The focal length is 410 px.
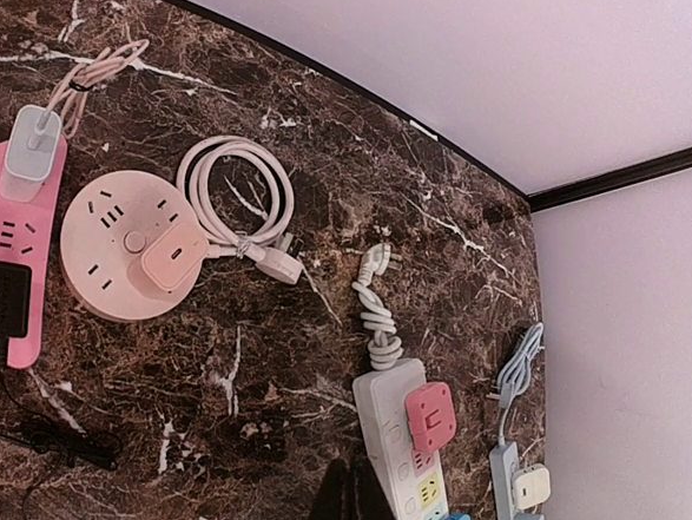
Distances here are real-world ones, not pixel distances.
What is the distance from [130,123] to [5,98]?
10.6 cm

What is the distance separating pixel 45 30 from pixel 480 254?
60.0 cm

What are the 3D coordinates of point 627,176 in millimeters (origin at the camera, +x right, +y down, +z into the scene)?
(568, -168, 668)

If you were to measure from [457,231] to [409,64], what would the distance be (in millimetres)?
237

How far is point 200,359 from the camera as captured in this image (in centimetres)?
28.1

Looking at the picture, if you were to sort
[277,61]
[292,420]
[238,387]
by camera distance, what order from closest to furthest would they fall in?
[238,387] → [292,420] → [277,61]

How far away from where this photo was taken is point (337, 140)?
0.424 meters

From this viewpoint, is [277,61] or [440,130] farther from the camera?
[440,130]

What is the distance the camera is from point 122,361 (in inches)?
9.51

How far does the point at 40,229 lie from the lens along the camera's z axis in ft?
0.638

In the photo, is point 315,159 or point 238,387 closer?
point 238,387

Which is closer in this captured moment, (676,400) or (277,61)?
(277,61)

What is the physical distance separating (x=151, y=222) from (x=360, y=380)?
0.227 meters

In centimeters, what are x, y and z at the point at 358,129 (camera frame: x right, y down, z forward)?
(1.5, -15.2, 45.3)

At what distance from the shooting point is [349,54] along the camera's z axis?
1.434ft

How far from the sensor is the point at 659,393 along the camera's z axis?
56.9 centimetres

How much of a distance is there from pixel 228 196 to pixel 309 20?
221mm

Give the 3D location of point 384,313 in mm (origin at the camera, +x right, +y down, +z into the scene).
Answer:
(37, 50, 378)

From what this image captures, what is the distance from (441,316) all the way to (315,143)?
25.6cm

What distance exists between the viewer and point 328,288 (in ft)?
1.237

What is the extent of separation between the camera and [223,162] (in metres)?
0.326

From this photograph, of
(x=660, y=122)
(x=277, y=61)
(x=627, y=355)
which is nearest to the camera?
(x=277, y=61)

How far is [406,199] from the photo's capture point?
0.486 metres
